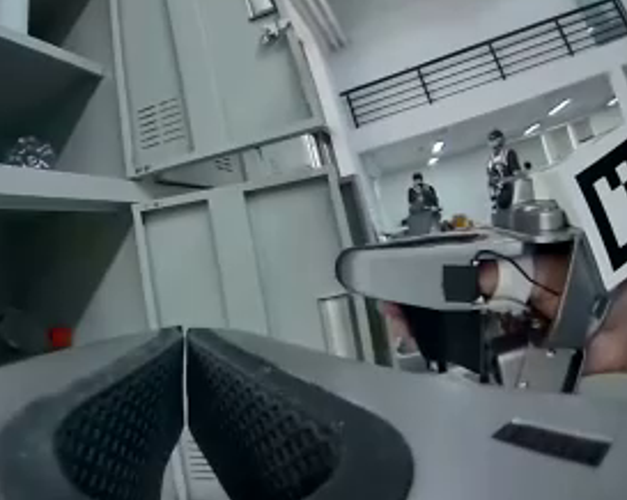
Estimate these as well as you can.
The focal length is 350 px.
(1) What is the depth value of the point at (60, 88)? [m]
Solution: The camera is 0.419 meters from the point at (60, 88).
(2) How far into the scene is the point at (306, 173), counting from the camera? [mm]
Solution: It's roughly 417 millimeters from the lens.
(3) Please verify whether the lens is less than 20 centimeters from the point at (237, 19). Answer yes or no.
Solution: no
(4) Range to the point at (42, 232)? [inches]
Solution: It's roughly 19.1 inches from the lens.
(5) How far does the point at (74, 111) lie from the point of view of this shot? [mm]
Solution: 449 millimeters from the camera.
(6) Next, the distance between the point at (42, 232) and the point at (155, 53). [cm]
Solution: I get 38.0 centimeters.
